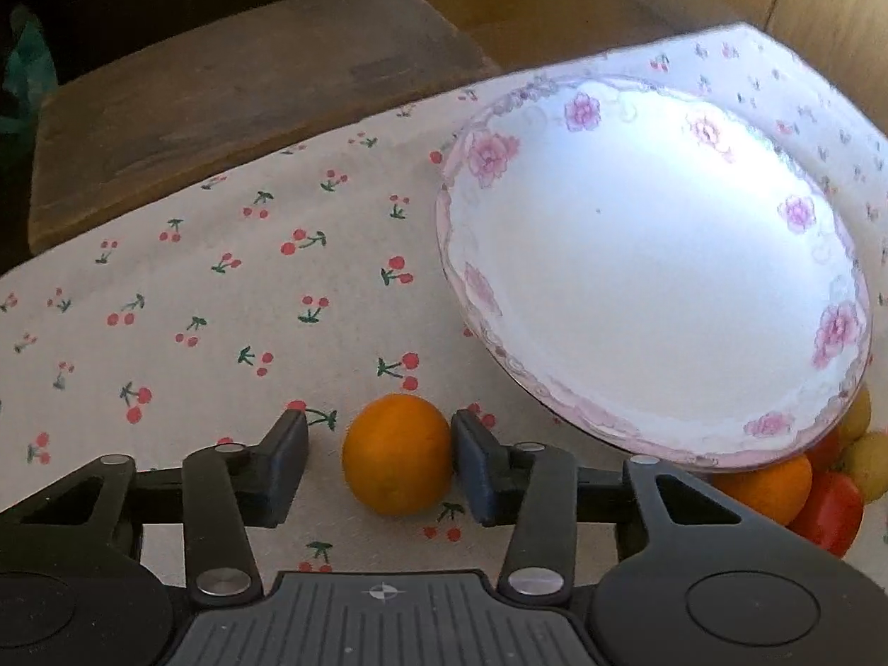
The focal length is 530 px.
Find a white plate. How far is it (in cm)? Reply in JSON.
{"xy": [641, 257], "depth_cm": 19.5}
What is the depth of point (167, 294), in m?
0.206
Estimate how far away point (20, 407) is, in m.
0.178
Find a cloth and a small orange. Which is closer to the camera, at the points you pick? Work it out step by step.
Cloth: at (272, 286), depth ≈ 20.6 cm
Small orange: at (398, 442), depth ≈ 14.0 cm
Compare the depths: 14.0 < 20.6
Closer to the camera: small orange
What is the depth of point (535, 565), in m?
0.064
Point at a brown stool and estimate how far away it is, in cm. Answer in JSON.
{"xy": [216, 97], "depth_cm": 27.2}
